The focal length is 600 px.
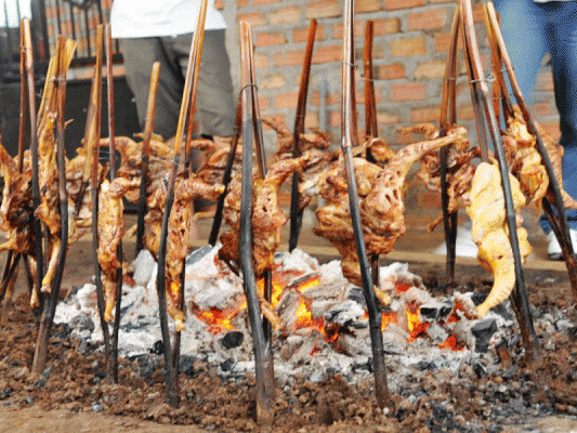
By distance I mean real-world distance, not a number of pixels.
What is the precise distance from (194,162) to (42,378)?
3.52 m

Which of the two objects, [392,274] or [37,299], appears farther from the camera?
[392,274]

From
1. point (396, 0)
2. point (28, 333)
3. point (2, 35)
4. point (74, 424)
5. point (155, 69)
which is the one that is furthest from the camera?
point (2, 35)

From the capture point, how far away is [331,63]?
4739 mm

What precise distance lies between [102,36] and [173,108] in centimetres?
247

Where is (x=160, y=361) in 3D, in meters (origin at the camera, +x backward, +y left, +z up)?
(-2.11, 0.45, -0.51)

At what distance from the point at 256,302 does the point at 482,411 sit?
0.71 metres

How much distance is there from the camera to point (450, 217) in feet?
8.53

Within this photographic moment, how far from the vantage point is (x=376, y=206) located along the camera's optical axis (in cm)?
176

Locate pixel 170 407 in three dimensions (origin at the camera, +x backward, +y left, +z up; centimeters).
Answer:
(-175, 34, -56)

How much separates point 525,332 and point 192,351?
1135mm

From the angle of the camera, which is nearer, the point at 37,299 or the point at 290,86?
the point at 37,299

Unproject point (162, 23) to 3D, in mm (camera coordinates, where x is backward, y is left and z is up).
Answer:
(-3178, 667, 1027)

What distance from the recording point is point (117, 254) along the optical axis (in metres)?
1.96

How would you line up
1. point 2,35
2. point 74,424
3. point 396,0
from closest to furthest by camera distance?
point 74,424 → point 396,0 → point 2,35

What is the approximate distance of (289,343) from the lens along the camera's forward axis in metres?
2.15

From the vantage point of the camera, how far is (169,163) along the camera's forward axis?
2.54 m

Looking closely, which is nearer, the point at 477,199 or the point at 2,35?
the point at 477,199

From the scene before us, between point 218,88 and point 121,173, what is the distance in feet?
6.22

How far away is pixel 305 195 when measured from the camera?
251cm

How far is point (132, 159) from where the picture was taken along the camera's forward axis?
97.8 inches

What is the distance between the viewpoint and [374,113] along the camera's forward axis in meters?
2.59

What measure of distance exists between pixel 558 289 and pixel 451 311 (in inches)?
31.1
